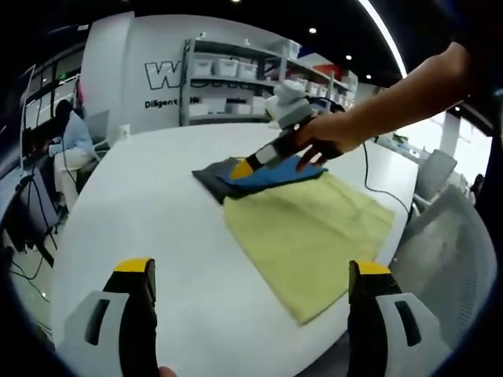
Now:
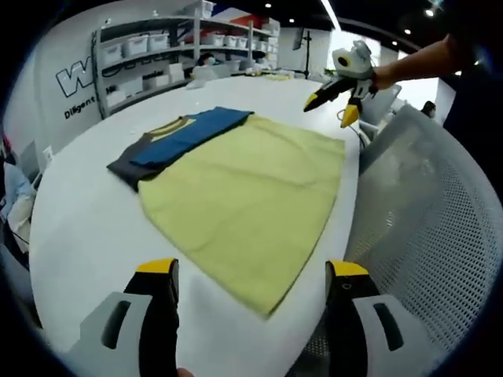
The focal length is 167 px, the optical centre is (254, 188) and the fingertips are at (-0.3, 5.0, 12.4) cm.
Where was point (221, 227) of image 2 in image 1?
[287, 253]
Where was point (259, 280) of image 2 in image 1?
[303, 297]
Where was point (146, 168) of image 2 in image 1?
[231, 188]
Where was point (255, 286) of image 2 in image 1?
[301, 300]
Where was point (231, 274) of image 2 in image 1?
[284, 287]
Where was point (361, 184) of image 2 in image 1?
[397, 253]
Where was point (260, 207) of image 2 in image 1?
[318, 248]
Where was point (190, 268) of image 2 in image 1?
[254, 274]
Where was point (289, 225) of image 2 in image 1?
[336, 266]
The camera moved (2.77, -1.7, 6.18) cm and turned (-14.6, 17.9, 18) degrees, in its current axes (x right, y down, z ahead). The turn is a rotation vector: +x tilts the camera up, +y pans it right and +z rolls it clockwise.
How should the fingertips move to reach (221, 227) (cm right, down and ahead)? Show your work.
In image 1: (287, 253)
Lens distortion: too large to triangulate
Depth ~ 17.5 cm
Right of the camera ~ -3.6 cm
Down from the camera ~ 4.3 cm
From the fingertips = (right, down, depth) - fingertips = (-3.6, 4.3, 17.5) - (-0.3, 5.0, 12.4) = (-3.3, -0.7, 5.1) cm
Between the fingers? no
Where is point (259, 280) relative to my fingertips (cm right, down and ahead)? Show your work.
In image 1: (303, 297)
Lens distortion: too large to triangulate
Depth ~ 13.5 cm
Right of the camera ~ 0.4 cm
Down from the camera ~ 8.3 cm
From the fingertips = (right, down, depth) - fingertips = (0.4, 8.3, 13.5) - (-0.3, 5.0, 12.4) = (0.7, 3.3, 1.1) cm
Between the fingers? no
